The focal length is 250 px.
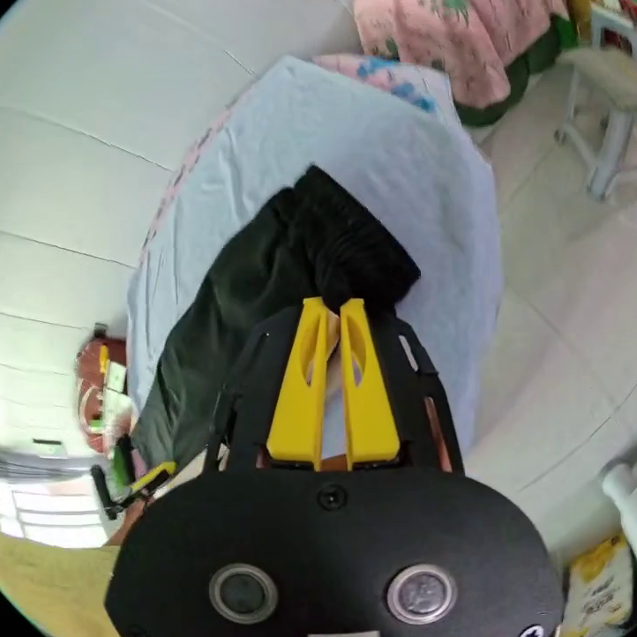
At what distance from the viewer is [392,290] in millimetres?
162

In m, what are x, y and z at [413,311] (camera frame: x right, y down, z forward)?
(0.067, -0.004, 0.166)

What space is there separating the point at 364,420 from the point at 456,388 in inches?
4.31

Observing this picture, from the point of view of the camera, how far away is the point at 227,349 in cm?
28.5

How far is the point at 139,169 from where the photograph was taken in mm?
711

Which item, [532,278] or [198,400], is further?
[532,278]

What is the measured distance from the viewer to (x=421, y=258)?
16.8 cm

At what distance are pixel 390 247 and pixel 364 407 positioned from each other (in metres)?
0.129

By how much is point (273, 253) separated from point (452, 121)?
0.704ft

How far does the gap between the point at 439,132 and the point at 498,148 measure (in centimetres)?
91.6

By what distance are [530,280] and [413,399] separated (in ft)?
2.650

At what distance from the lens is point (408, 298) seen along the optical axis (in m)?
0.169

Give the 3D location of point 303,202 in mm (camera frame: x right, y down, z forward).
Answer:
(-14, -106, 211)

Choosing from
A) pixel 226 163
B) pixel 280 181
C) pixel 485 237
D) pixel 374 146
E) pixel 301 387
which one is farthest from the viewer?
pixel 226 163

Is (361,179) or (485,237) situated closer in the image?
(485,237)

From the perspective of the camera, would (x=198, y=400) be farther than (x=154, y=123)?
No

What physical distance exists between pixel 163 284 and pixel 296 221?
1.710ft

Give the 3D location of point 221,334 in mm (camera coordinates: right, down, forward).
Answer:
(-120, 21, 294)

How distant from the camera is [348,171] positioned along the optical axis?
0.748 feet

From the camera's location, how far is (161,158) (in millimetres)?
728

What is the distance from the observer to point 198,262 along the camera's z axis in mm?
433

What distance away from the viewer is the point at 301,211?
0.210m

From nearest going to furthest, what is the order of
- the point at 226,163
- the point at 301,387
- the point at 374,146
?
the point at 301,387 < the point at 374,146 < the point at 226,163
